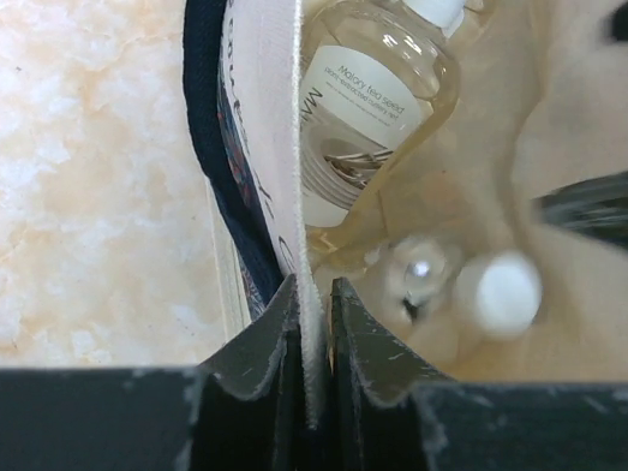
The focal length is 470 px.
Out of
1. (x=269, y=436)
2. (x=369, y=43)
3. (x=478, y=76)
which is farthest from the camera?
(x=478, y=76)

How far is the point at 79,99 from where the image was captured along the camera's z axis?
33.1 centimetres

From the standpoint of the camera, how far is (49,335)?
30.3cm

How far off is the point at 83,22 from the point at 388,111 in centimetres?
24.7

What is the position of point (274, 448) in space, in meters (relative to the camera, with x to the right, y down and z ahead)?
(-0.006, 0.032, 0.070)

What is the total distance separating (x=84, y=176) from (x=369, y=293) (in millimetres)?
214

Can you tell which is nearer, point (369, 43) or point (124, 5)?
point (369, 43)

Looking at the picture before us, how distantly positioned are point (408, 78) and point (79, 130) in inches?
9.09

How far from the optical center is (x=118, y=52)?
342mm

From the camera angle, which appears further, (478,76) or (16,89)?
(16,89)

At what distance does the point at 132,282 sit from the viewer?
0.318m

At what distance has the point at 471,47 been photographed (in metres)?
0.282

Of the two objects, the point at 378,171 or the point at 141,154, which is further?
the point at 141,154

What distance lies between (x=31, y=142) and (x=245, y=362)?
30.8 centimetres

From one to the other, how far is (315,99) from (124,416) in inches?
9.30

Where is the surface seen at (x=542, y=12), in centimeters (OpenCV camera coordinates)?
(13.3, -13.0, 26.7)

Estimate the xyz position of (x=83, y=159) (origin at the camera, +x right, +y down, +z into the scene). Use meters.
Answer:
(-0.160, -0.053, 0.325)

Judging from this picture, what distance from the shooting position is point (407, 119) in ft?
0.812

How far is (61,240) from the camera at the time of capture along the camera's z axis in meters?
0.313

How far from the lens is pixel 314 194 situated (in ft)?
0.938

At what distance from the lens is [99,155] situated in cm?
32.7

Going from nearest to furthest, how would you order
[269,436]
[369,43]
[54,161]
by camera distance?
[269,436] → [369,43] → [54,161]

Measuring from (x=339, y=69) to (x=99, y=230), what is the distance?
0.196 meters
